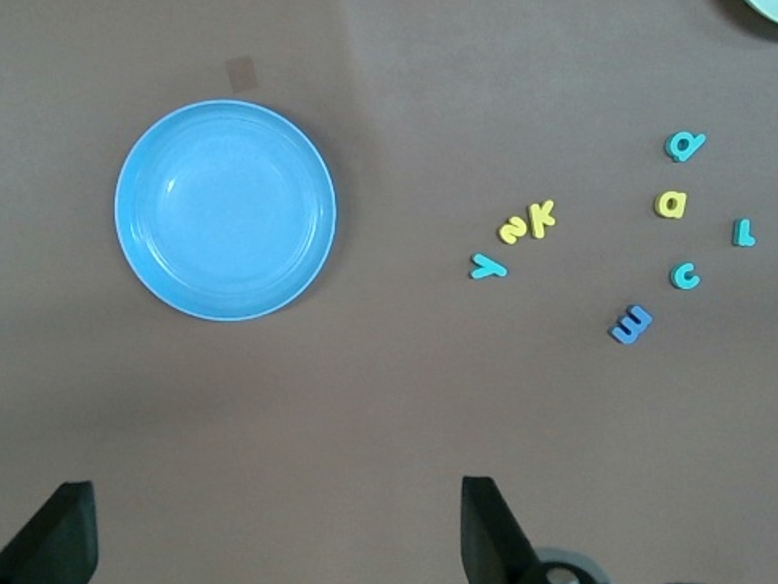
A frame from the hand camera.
In the left-right direction, the blue plate at 225,206 is displaced from the claw by 78 millimetres to the left.
Along the camera's viewing axis, the blue plate at 225,206 is 571 millimetres out.
